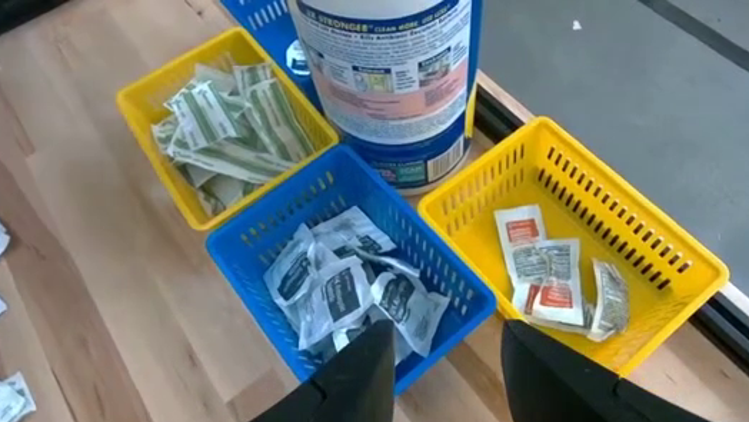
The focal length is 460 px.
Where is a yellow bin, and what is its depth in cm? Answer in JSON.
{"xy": [232, 50], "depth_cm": 37.2}
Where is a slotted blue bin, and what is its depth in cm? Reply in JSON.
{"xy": [336, 185], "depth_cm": 32.8}
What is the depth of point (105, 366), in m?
0.320
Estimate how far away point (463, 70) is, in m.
0.269
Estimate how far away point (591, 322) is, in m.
0.297
